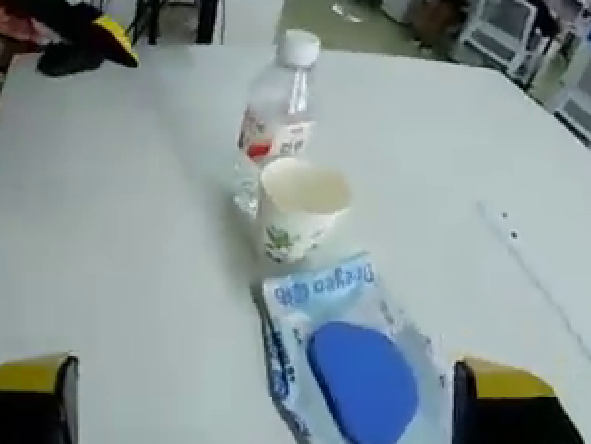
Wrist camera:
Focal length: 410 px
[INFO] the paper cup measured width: 7 centimetres
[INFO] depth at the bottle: 33 centimetres
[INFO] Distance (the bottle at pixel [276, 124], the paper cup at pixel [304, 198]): 7 centimetres
